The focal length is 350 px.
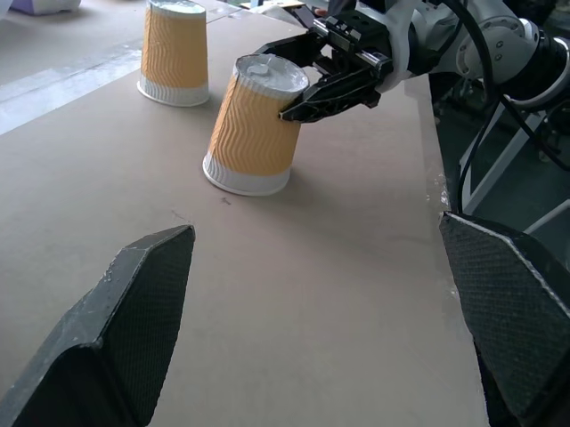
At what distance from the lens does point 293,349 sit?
0.178m

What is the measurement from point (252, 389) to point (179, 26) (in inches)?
11.86

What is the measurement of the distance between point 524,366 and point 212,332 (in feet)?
0.461

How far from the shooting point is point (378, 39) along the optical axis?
0.251 meters

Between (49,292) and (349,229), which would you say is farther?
(349,229)

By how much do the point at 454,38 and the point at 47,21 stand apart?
464 millimetres

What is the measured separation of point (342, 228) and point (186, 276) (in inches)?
7.04

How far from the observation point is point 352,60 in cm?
25.7

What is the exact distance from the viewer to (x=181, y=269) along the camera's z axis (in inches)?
3.53

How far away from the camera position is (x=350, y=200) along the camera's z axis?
28.9 centimetres

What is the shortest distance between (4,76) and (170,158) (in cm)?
18.3

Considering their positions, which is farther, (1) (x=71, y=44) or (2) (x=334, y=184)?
(1) (x=71, y=44)

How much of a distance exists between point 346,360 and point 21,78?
36.6cm

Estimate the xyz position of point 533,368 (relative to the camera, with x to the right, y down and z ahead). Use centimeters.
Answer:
(4.5, 2.9, 6.4)

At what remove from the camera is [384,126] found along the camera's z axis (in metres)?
0.425

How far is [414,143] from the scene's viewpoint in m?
0.403

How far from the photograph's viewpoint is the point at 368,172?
33.2cm

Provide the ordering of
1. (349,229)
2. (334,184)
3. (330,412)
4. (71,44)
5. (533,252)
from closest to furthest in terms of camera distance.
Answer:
(533,252), (330,412), (349,229), (334,184), (71,44)

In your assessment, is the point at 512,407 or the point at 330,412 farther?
the point at 330,412

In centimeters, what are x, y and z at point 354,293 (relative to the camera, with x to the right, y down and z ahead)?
(4.1, 4.8, 21.5)

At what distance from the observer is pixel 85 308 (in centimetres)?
6.1

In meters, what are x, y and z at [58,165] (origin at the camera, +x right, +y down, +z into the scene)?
(-0.161, -0.035, 0.244)

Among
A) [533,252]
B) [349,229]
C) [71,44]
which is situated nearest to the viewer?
[533,252]
